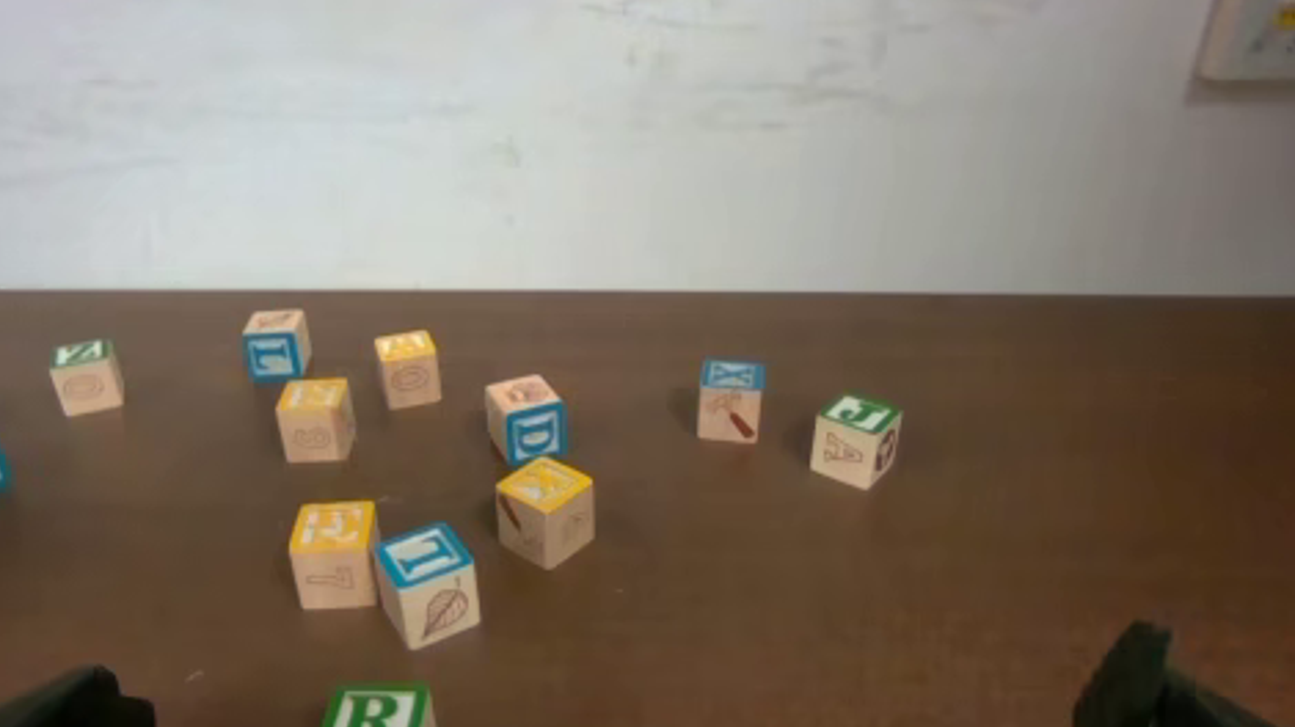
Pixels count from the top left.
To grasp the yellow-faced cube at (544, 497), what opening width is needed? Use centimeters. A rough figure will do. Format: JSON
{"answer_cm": 4}
